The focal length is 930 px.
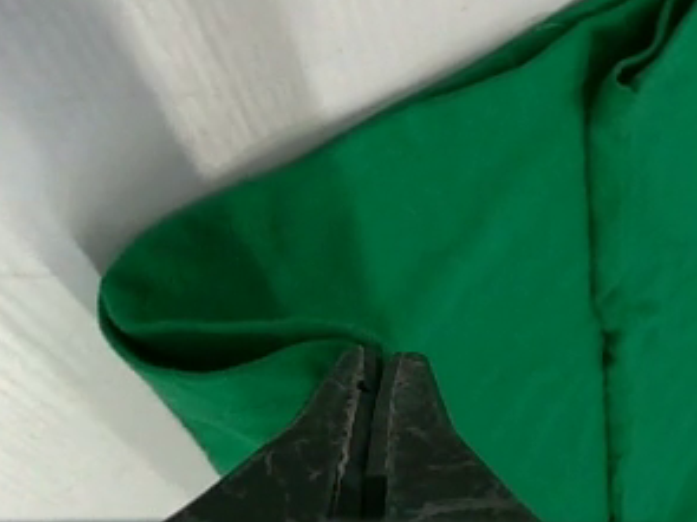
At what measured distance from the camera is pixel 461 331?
0.271 m

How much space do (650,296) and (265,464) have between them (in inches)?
10.18

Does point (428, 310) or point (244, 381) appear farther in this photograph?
point (428, 310)

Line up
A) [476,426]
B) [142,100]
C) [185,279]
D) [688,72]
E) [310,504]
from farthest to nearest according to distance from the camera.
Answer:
[476,426] → [688,72] → [185,279] → [142,100] → [310,504]

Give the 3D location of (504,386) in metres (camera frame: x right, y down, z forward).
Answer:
(0.053, 0.042, 0.309)

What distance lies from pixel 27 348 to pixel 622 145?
158 mm

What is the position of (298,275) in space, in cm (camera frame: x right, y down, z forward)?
(-1.1, 0.3, 21.4)

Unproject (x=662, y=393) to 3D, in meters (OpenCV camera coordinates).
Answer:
(0.137, 0.058, 0.395)

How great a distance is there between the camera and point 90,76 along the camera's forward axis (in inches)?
6.43

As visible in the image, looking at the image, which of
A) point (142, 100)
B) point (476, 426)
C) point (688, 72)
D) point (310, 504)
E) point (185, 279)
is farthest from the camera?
point (476, 426)

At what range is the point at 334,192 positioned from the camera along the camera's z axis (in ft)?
0.683

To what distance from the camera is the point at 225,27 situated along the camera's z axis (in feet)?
0.560

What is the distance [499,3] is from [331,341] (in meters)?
0.085

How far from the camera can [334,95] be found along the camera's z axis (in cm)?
19.4

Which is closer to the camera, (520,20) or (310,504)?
(310,504)

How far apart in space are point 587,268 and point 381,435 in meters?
0.203

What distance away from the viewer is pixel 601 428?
387mm

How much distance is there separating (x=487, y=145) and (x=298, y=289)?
0.058m

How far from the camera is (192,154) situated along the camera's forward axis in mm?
185

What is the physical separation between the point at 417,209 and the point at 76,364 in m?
0.086

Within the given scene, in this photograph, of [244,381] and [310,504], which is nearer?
[310,504]

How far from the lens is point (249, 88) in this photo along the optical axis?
0.599ft

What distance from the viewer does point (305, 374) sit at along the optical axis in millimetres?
179
